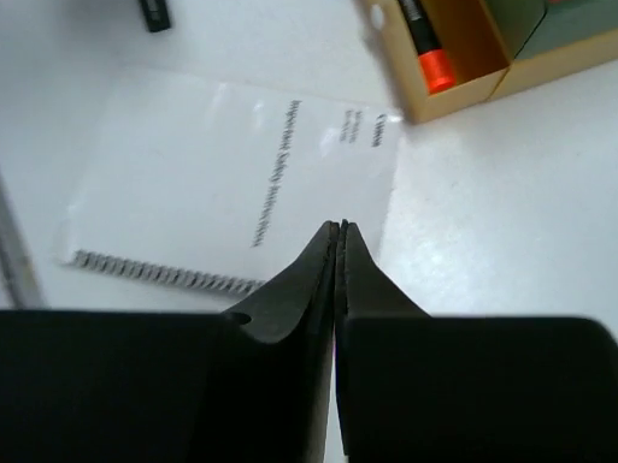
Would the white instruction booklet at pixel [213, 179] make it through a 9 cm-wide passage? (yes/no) No
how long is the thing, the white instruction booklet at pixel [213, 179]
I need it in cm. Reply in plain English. It's about 25.9 cm long.
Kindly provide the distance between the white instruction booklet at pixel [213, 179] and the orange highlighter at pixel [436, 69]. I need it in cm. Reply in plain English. It's about 21.1 cm.
